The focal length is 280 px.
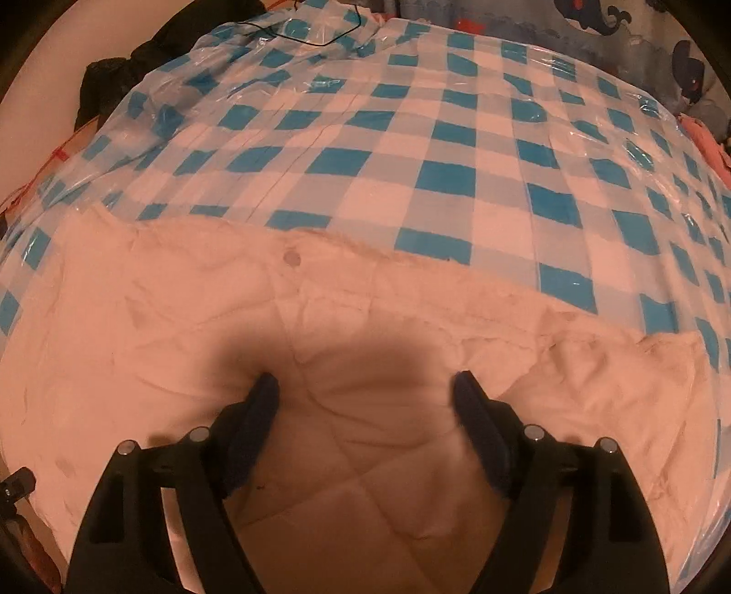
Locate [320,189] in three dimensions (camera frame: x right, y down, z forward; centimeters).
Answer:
(-4.1, -10.1, 22.9)

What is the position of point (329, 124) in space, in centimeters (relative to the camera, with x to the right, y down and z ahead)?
(-4.9, -23.4, 30.7)

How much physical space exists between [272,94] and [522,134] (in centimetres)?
39.0

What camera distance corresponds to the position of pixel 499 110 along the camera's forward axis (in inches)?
12.09

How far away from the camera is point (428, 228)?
0.203 meters

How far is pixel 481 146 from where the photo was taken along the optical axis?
0.868ft

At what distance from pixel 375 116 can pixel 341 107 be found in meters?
0.064

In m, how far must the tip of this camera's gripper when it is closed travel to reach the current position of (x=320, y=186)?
0.181

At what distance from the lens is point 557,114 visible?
0.293m

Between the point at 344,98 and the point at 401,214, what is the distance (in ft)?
0.949

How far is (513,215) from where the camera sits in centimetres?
20.6

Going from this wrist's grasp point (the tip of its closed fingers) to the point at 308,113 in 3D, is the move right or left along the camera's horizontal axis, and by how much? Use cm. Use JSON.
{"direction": "left", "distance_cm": 8.7}

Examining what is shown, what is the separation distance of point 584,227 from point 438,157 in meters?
0.159

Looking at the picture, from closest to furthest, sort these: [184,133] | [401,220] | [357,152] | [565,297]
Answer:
[565,297]
[401,220]
[357,152]
[184,133]

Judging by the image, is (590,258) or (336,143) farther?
(336,143)

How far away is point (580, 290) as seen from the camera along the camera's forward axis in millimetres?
165

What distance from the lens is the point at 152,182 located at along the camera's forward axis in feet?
0.890

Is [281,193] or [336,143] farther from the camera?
[336,143]

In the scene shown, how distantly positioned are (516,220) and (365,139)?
0.188 m

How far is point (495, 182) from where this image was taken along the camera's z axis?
22.9 centimetres

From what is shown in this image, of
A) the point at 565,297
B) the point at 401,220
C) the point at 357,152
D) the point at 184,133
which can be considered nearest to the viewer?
the point at 565,297

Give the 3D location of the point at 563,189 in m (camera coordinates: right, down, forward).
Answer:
(0.202, -0.121, 0.222)

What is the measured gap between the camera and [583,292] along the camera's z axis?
16.4cm

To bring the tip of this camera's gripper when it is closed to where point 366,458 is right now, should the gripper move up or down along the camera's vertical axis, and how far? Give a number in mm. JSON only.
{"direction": "down", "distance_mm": 33}

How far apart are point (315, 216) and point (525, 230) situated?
0.169 metres

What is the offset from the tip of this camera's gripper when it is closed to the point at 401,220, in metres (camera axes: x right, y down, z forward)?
(0.025, -0.103, 0.079)

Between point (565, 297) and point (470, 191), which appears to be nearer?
point (565, 297)
